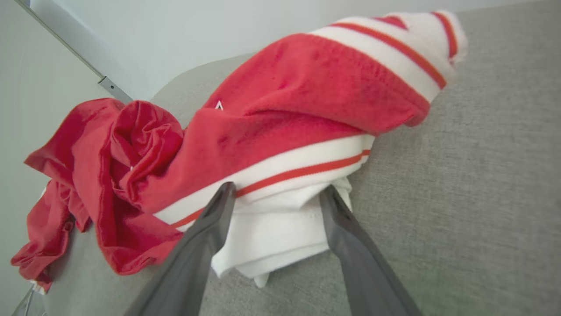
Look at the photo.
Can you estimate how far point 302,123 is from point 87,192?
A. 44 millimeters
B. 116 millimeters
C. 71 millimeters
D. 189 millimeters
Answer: D
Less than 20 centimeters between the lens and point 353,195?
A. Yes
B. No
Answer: A
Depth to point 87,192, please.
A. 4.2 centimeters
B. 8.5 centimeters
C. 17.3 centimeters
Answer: C
